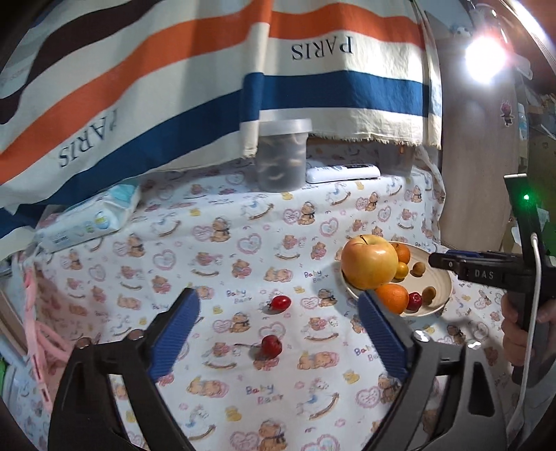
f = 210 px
Please tell me the depth of the tablecloth seen at 215,257 as seen from the camera. I need it in meters.
Answer:
Depth: 0.305m.
What is the depth value of the spot at 332,152? I need it in meters.
Answer:
Depth: 0.456m.
What depth does the camera see the spot at 273,332 at? I need it in meters.
Answer:
I'd estimate 0.259m.
